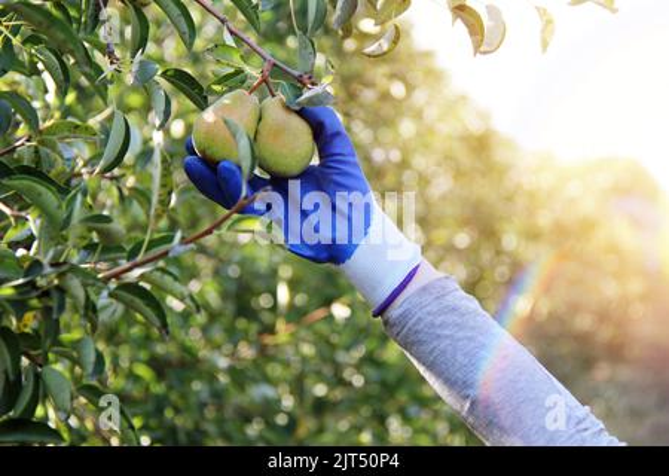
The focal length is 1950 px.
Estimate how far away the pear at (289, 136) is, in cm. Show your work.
Edge pixels: (280, 96), (280, 177)
Real size ~ 8.6 cm
Size in pixels = 177 - 96 = 81 px
Distance = focal length * real size / size in pixels = 1950 * 8.6 / 81 = 207.0 cm
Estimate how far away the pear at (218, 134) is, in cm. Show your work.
Edge pixels: (236, 89), (236, 163)
Real size ~ 7.8 cm
Size in pixels = 163 - 89 = 74 px
Distance = focal length * real size / size in pixels = 1950 * 7.8 / 74 = 205.5 cm
